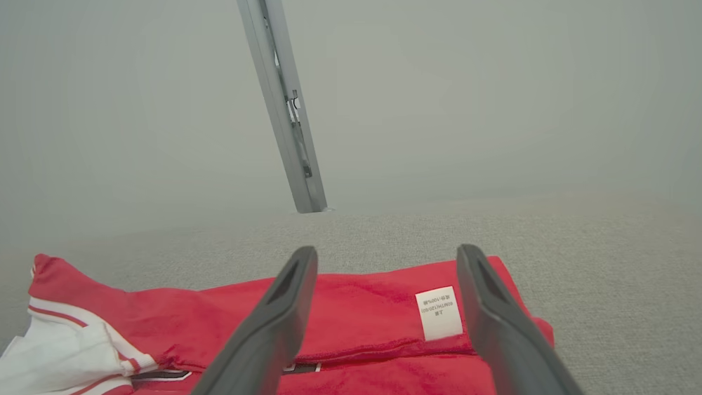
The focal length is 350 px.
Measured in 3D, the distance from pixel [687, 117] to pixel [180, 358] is 845 millimetres.
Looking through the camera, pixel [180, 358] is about 240 millimetres away.
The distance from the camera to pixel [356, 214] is 450 millimetres.
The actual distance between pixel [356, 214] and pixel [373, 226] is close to 49 millimetres.
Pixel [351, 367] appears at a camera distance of 208 millimetres.
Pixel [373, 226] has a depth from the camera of 406 millimetres.
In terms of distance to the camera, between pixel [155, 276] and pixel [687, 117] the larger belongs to pixel [687, 117].
